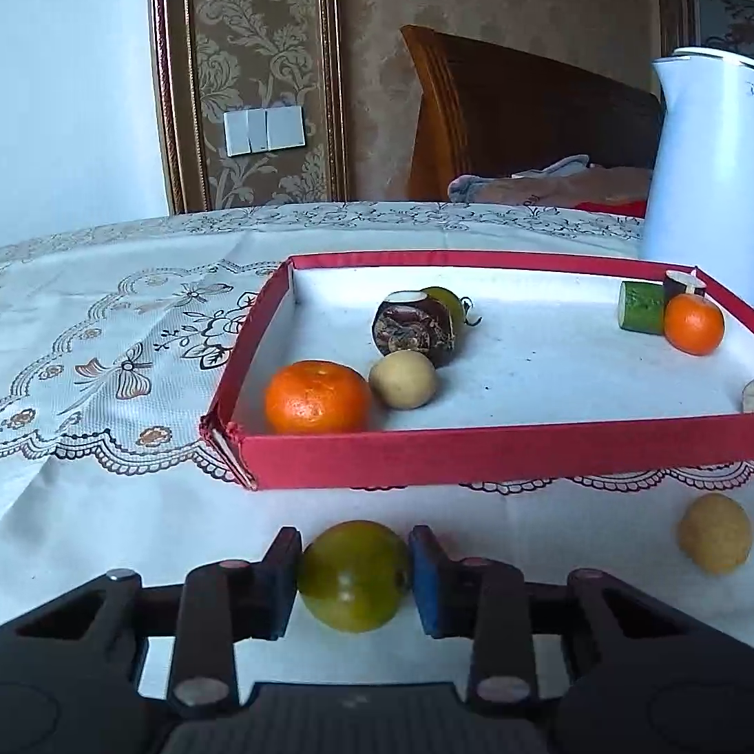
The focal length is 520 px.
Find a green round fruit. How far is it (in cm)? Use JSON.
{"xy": [353, 582], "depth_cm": 13.2}
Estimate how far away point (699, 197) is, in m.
0.35
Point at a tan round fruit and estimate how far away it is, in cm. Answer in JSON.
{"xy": [713, 531], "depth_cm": 14.7}
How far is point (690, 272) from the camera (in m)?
0.33
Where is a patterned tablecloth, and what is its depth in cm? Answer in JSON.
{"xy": [50, 372], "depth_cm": 30.2}
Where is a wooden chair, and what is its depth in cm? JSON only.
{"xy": [518, 117], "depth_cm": 126.1}
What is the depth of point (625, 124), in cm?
168.9
